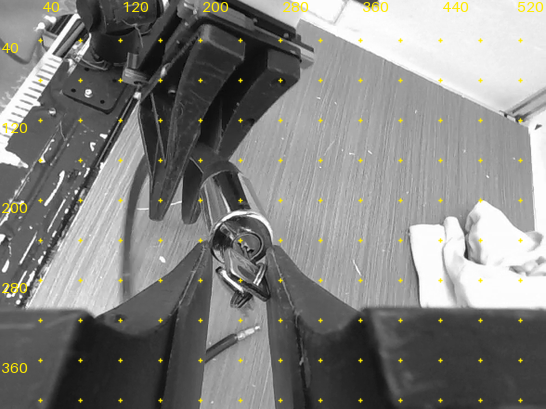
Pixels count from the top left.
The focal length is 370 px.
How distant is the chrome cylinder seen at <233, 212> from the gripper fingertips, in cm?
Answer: roughly 2.2 centimeters
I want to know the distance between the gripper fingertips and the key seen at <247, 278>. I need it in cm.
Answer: roughly 2.3 centimeters
